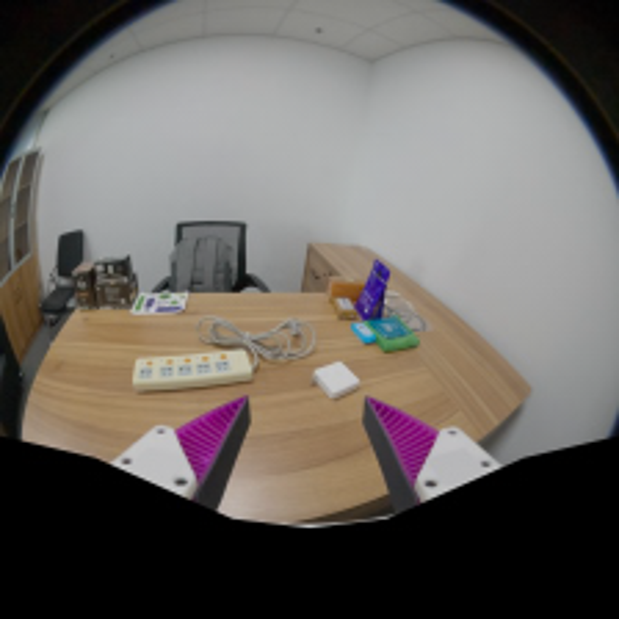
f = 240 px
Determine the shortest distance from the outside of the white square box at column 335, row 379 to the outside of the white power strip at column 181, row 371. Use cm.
13.0
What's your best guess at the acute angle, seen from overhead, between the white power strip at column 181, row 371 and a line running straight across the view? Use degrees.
23
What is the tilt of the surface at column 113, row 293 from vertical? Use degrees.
3
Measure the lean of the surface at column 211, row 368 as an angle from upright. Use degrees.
89
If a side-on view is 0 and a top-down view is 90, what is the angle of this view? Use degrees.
29
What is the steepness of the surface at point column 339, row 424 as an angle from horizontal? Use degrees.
0
